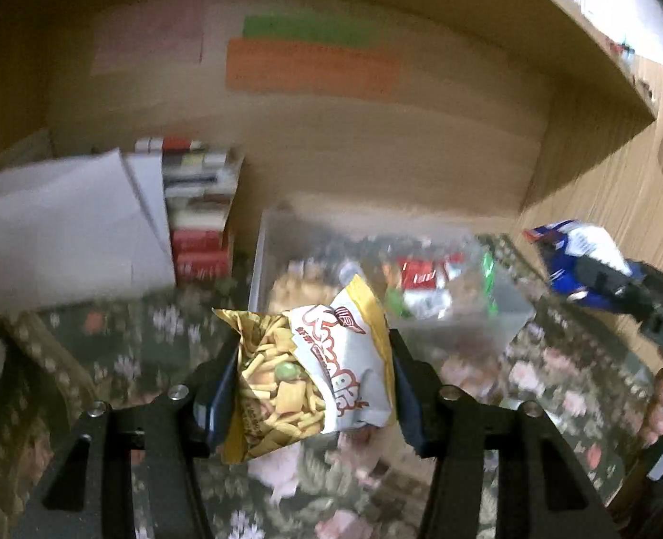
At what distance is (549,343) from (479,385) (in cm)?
20.5

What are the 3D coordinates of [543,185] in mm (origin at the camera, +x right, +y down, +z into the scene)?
(383, -146, 411)

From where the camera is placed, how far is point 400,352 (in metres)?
0.096

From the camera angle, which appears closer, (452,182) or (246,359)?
(246,359)

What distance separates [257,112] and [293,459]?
1.118 feet

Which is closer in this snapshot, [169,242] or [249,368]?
[249,368]

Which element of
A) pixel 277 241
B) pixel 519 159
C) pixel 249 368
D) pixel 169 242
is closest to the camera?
pixel 249 368

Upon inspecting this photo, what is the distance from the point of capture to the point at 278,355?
97 millimetres

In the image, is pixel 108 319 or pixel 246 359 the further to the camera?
pixel 108 319

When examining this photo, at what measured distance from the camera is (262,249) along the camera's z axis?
24.2 cm

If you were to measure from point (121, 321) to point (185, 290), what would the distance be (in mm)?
68

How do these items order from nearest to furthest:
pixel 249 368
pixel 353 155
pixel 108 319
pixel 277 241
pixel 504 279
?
1. pixel 249 368
2. pixel 108 319
3. pixel 504 279
4. pixel 277 241
5. pixel 353 155

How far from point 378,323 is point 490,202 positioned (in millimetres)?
455

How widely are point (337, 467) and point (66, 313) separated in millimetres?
247

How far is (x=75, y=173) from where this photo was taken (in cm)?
15.9

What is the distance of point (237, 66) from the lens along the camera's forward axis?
0.256 metres

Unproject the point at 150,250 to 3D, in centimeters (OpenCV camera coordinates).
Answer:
(-16.8, -1.7, 23.8)

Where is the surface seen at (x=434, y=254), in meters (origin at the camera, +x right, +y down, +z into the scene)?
(0.150, -0.021, 0.410)

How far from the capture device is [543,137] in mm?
386

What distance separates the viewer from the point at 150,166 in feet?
0.648

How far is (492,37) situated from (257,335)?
0.449 meters

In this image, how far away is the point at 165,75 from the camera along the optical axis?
236 millimetres

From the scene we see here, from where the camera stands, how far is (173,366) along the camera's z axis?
0.211 m
